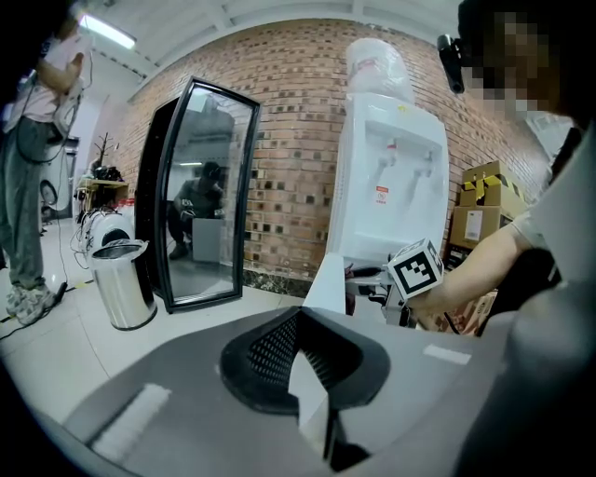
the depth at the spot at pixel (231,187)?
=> Approximately 59.4cm.
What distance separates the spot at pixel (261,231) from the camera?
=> Approximately 79.8cm.
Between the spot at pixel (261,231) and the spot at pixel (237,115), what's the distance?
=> Approximately 62.5cm.
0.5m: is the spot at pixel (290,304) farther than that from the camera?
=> Yep.
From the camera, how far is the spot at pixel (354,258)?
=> Approximately 32.8cm.
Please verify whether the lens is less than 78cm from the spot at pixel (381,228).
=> Yep.
